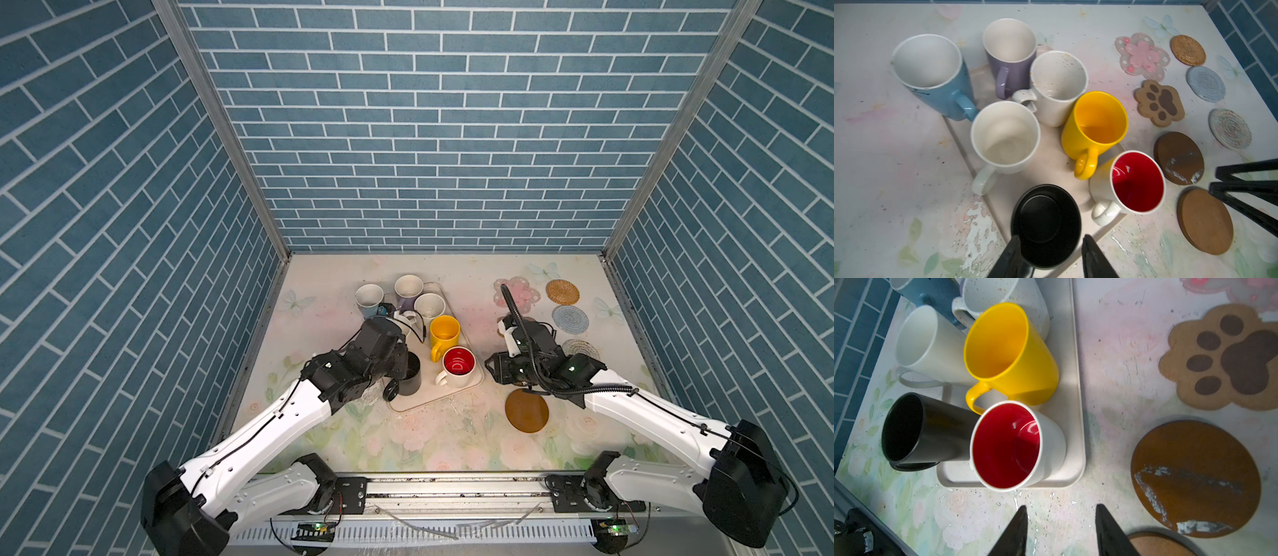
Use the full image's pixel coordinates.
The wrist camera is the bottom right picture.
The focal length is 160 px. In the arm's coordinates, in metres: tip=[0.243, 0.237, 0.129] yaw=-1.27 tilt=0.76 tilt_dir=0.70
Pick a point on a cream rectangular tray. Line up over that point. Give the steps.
Cream rectangular tray: at (1067, 350)
Going straight down, the gripper lands at: (1089, 483)
Offset right in the image ≈ -0.029 m
Offset up in the image ≈ 0.188 m
Image right, in the arm's axes = (cos(yaw), sin(yaw)) = (cos(-1.27), sin(-1.27)) = (0.296, -0.955)
Image up, in the arm's axes = (-sin(yaw), cos(yaw)) = (0.955, 0.296)
Move = offset right × image right + offset up × image up = -0.029 × (0.296, -0.955) + 0.188 × (0.955, 0.296) = (0.171, 0.083) m
Goal = tip + move = (0.243, 0.237) + (0.171, 0.083) = (0.414, 0.320) m
Distance to move = √(0.171² + 0.083²) = 0.190 m
Lined up already (within 0.02 m)? 0.190 ≥ 0.02, so no
